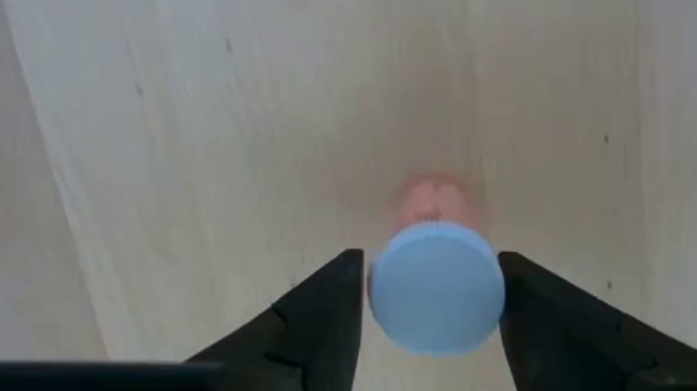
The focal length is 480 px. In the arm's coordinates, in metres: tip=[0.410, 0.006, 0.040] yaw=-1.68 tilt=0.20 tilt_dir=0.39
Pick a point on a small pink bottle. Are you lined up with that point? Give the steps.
Small pink bottle: at (435, 283)
Where the gripper would land: (432, 275)
Error right in the picture ≈ 0.001 m
Error up in the picture ≈ 0.004 m
Picture right, in the arm's axes = (cos(yaw), sin(yaw)) = (cos(-1.68), sin(-1.68)) = (-0.109, -0.994)
Picture up, in the arm's axes = (-sin(yaw), cos(yaw)) = (0.994, -0.109)
Move = error right × picture right + error up × picture up = 0.001 × (-0.109, -0.994) + 0.004 × (0.994, -0.109) = (0.004, -0.001) m
Target = tip + move = (0.410, 0.006) + (0.004, -0.001) = (0.414, 0.005) m
Distance to move = √(0.004² + (-0.001)²) = 0.004 m
Lined up (within 0.02 m)? 0.004 < 0.02, so yes
